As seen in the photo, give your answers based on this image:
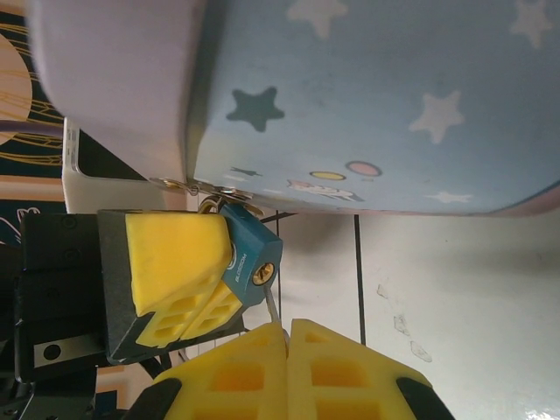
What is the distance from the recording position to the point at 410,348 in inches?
5.75

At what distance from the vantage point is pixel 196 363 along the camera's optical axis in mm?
69

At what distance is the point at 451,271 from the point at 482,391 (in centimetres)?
4.1

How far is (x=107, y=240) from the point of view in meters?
0.13

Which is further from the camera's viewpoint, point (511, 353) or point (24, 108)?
point (24, 108)

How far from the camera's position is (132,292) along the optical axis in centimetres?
11.2

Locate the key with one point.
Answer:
(273, 308)

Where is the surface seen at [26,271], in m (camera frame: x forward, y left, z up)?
(0.144, 0.107, -0.024)

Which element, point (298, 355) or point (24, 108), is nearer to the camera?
point (298, 355)

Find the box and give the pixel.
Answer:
(376, 105)

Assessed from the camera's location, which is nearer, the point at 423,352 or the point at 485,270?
the point at 485,270

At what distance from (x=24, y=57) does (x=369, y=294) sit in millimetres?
778

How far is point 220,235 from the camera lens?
0.12 meters

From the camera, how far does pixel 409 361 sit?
0.480 feet

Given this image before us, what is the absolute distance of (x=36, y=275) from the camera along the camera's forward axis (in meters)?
0.14

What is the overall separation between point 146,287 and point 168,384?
54mm

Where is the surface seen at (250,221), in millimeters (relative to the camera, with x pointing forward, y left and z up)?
(117, 10, -3)

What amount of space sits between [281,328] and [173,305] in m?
0.05

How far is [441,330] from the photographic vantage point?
0.434 feet

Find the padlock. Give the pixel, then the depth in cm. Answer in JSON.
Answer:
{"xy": [249, 258], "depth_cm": 11.2}
